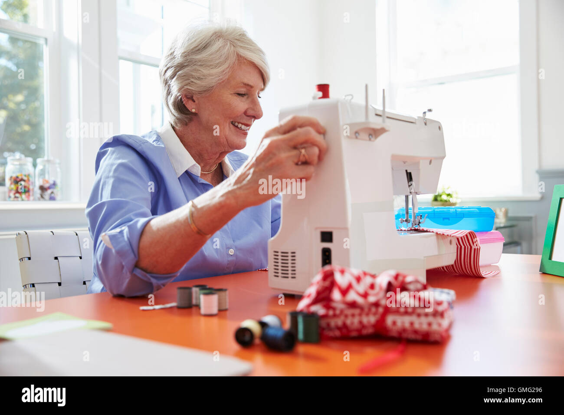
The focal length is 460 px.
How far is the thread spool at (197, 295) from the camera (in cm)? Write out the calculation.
Edge pixels: (203, 284), (193, 305)
Real size ≈ 4.9 cm
Size in pixels = √((203 − 193)² + (305 − 284)²) = 23 px
Depth = focal length × real size / size in pixels = 460 × 4.9 / 23 = 98.0 cm
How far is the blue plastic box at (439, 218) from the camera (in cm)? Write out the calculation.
Edge pixels: (395, 218), (494, 218)
Real size ≈ 33.7 cm
Size in pixels = 494 − 395 = 99 px
Depth = focal length × real size / size in pixels = 460 × 33.7 / 99 = 156.6 cm
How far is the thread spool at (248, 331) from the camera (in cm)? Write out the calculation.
Edge pixels: (248, 319), (248, 347)
Real size ≈ 4.0 cm
Size in pixels = 347 − 319 = 28 px
Depth = focal length × real size / size in pixels = 460 × 4.0 / 28 = 65.7 cm
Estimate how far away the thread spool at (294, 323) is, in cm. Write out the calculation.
Edge pixels: (298, 311), (296, 337)
Real size ≈ 3.9 cm
Size in pixels = √((298 − 296)² + (337 − 311)²) = 26 px
Depth = focal length × real size / size in pixels = 460 × 3.9 / 26 = 69.0 cm
